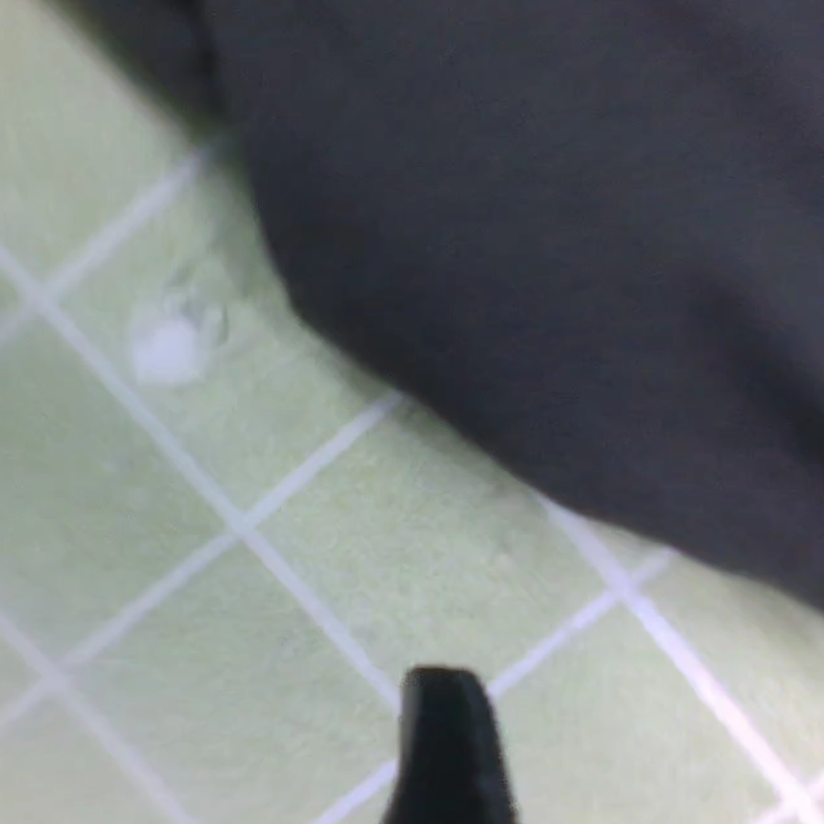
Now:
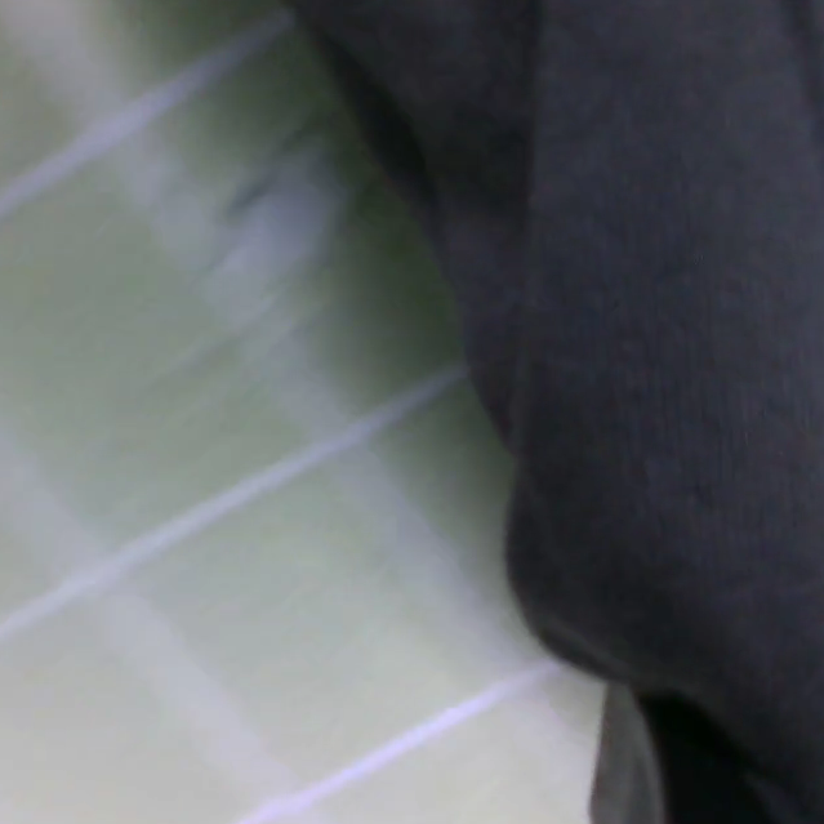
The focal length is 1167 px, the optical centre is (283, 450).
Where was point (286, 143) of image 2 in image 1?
[177, 295]
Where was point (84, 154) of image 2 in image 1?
[37, 330]
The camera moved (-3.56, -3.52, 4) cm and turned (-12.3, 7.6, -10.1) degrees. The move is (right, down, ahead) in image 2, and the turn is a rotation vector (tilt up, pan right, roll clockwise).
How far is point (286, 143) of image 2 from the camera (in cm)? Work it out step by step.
Same point in image 1: (177, 295)
Lens distortion: small
With the camera's turn undone = (177, 295) rotated by (12.3, -7.6, 10.1) degrees = (62, -9)
Shift in x = 62 - 286 = -224 px
Pixels from centre = 62 - 283 = -221 px
Depth = (focal length * move right - pixels from centre * move ahead) / shift = (1167 * (-3.56) - (-221) * 4) / (-224) = (-4154.52 - (-884)) / (-224) = -3270.52 / (-224) = 14.6 cm
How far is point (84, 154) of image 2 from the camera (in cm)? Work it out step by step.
Same point in image 1: (37, 330)
Lens distortion: small
With the camera's turn undone = (37, 330) rotated by (12.3, -7.6, 10.1) degrees = (-97, -3)
Shift in x = -97 - 84 = -181 px
Pixels from centre = -97 - 283 = -380 px
Depth = (focal length * move right - pixels from centre * move ahead) / shift = (1167 * (-3.56) - (-380) * 4) / (-181) = (-4154.52 - (-1520)) / (-181) = -2634.52 / (-181) = 14.6 cm
